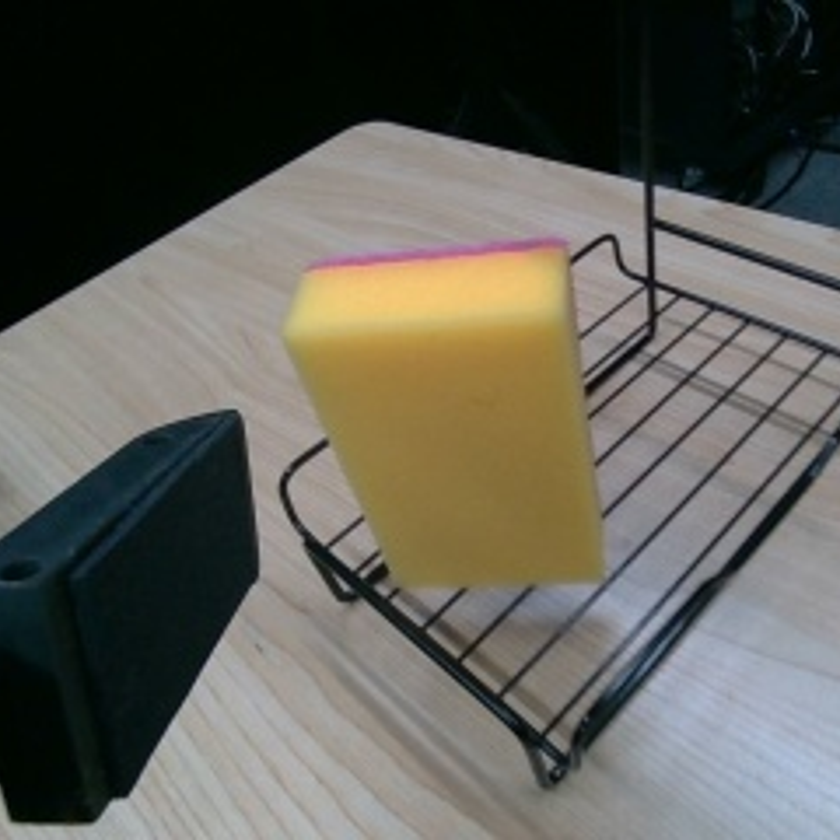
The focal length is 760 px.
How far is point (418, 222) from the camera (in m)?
0.500
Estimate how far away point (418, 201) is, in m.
0.518
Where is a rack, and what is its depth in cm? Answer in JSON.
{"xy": [733, 397], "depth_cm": 34.1}
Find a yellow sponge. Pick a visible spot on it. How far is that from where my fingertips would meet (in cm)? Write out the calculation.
Where the fingertips would meet: at (587, 464), depth ≈ 11.2 cm
Yellow sponge: at (428, 334), depth ≈ 17.6 cm
Ahead = object depth - fingertip depth = 17.6 - 11.2 = 6.4 cm
Right of the fingertips ≈ -3.1 cm
Down from the fingertips ≈ -2.6 cm
Straight-line distance = √(ahead² + right² + down²) = √(6.4² + (-3.1)² + (-2.6)²) = 7.6 cm
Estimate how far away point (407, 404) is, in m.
0.190
